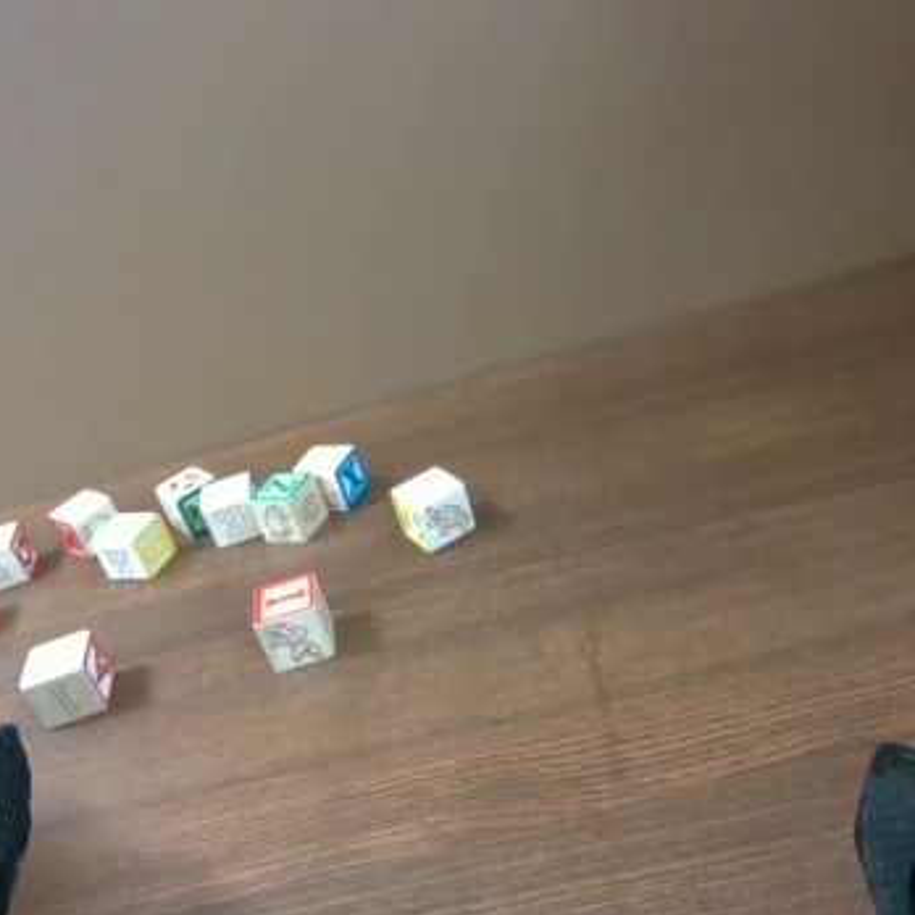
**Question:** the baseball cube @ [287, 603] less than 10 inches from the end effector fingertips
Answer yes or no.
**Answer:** No

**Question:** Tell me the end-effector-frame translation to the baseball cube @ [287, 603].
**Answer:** Left by 2.9 inches / down by 5.8 inches / forward by 10.2 inches

